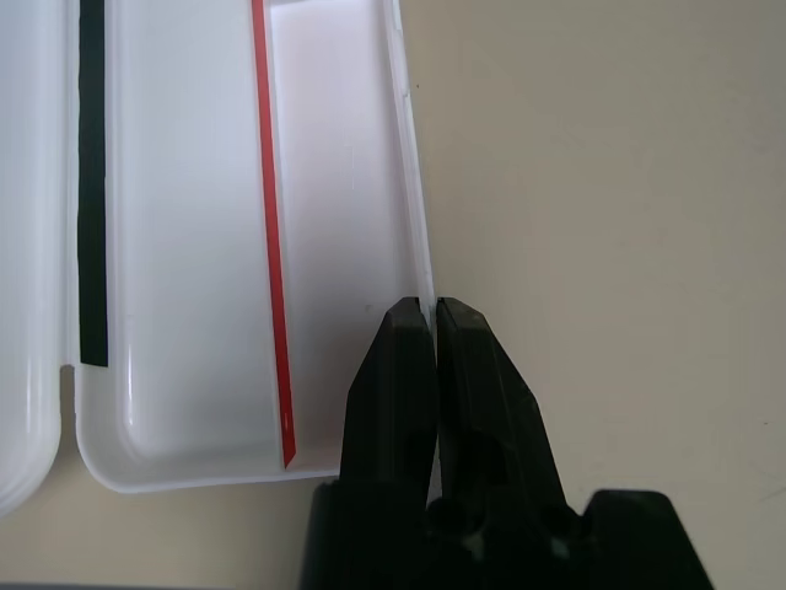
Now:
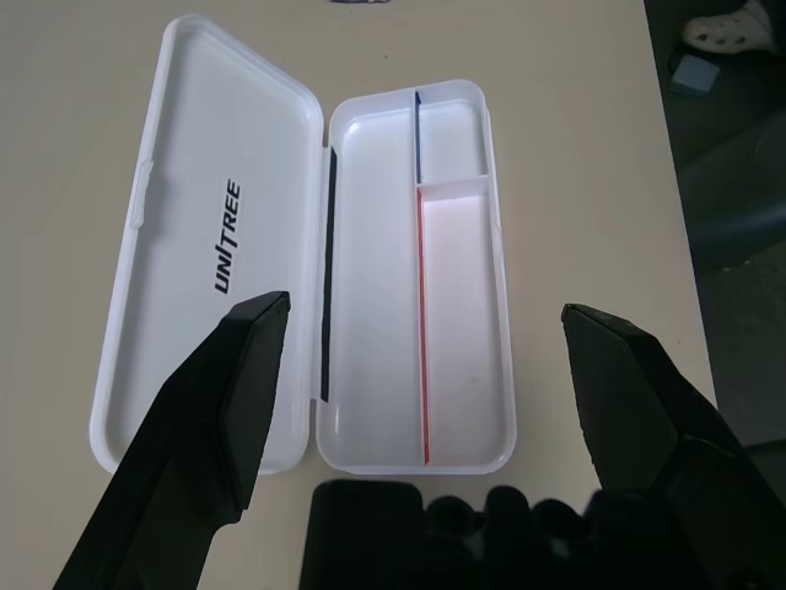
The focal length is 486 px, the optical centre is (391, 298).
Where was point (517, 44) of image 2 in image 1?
out of view
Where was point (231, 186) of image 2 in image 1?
out of view
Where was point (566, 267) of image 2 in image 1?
[735, 217]
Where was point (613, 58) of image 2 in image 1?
out of view
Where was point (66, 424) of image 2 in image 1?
out of view
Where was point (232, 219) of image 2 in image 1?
out of view
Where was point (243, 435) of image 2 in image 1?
on the gripper
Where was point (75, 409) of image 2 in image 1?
out of view
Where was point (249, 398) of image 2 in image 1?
on the gripper
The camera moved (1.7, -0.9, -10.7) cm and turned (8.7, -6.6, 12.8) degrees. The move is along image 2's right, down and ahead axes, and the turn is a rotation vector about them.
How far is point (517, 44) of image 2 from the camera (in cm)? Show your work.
In image 1: out of view, so can't triangulate
Depth: about 27.1 cm
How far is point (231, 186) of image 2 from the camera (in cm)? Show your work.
In image 1: out of view, so can't triangulate
Depth: about 22.1 cm
